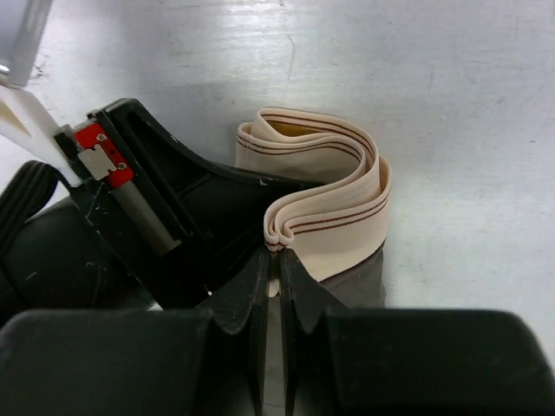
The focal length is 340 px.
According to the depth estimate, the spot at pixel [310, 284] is ten centimetres from the camera.
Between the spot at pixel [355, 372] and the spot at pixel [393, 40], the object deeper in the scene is the spot at pixel [393, 40].
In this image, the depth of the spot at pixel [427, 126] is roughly seventeen centimetres.
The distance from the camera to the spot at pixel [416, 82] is seventeen centimetres.
